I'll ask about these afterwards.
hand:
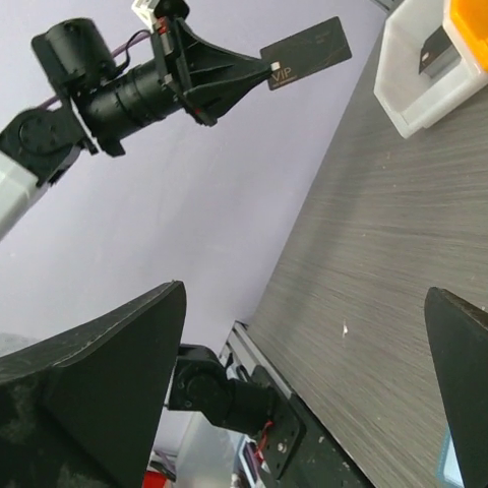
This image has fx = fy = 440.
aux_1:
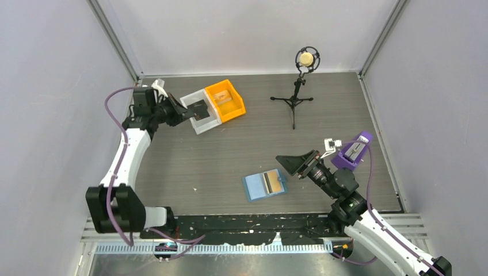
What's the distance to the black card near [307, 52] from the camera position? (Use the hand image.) The black card near [307, 52] sits about 0.423 meters away.
